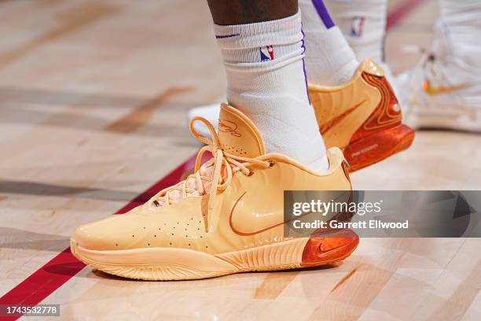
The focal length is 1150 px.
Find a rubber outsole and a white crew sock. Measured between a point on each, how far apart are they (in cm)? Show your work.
Rubber outsole: pixel (223, 260), depth ≈ 131.0 cm
White crew sock: pixel (273, 86), depth ≈ 129.8 cm
Gap across the image ≈ 20.5 cm
Depth gap = 131.0 - 129.8 = 1.2 cm
Straight-line distance = sqrt(gap across the image^2 + depth gap^2) = sqrt(20.5^2 + 1.2^2) = 20.5 cm
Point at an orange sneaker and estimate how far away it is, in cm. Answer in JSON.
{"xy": [219, 215], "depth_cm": 130.7}
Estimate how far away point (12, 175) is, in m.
1.68
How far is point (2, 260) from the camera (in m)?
1.37
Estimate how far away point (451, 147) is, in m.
1.76
